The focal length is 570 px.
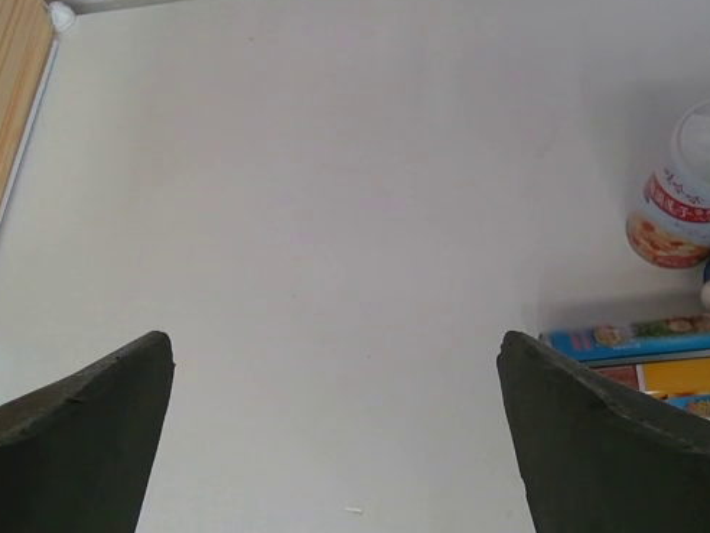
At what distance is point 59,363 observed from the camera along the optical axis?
1.614 ft

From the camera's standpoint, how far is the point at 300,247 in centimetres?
49.3

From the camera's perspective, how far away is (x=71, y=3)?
2.224 feet

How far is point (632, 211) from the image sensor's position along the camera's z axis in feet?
1.433

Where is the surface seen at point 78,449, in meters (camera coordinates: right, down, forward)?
(-0.047, 0.031, 0.093)

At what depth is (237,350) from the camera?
1.532ft

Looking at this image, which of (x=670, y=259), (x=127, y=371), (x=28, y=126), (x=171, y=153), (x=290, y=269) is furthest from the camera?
(x=28, y=126)

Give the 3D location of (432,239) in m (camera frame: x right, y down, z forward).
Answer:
(0.064, -0.023, 0.474)

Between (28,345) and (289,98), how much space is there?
338 mm

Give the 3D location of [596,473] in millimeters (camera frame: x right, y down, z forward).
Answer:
(41, 35, 95)

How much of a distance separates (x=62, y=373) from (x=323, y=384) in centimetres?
23.8

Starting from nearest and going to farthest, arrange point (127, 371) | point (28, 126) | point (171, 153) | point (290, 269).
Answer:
point (127, 371)
point (290, 269)
point (171, 153)
point (28, 126)

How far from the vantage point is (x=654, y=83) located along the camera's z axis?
0.493 meters

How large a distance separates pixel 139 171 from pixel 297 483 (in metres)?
0.340

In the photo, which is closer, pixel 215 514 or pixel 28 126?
pixel 215 514

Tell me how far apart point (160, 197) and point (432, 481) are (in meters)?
0.357

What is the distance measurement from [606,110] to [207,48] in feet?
1.330

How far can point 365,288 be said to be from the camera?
1.536 ft

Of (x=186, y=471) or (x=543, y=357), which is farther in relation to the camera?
(x=186, y=471)

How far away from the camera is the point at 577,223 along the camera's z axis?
0.457 metres

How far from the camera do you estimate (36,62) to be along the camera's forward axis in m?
0.619

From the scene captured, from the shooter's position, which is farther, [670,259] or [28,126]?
[28,126]

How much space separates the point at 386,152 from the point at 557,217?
15.9cm
